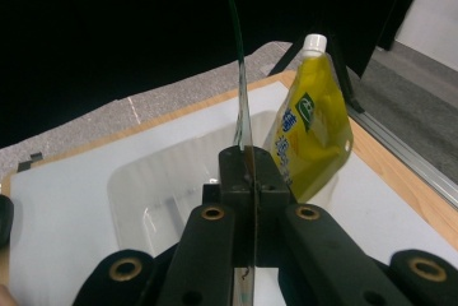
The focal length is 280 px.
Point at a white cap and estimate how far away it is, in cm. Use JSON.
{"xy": [313, 50], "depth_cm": 24.9}
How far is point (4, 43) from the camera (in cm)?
93.1
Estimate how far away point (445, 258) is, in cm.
31.9
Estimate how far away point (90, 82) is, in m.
1.186
